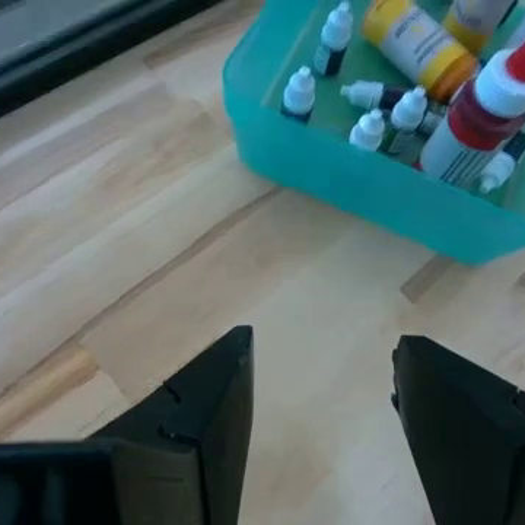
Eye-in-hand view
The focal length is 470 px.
> displacement to the larger red bottle at [489, 111], fingertip origin, gripper axes
Answer in mm. Answer in JSON. Positive means right and up and forward.
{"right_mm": 83, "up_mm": 49, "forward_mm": 133}
> vertical offset of the yellow bottle at [401, 29] from the tool axis in the gripper frame in mm? Answer in JSON. Positive means up.
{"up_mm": 96}
> Measure the gap from the fingertips to the teal tray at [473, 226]. Answer in mm. Answer in JSON.
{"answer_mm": 158}
> Does the yellow bottle at [401, 29] lie left or right of the jaws? Answer in JSON.
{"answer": "right"}
> How far ahead of your fingertips is the yellow bottle at [401, 29], counting only the way the gripper faces in mm? Answer in JSON.
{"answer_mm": 240}
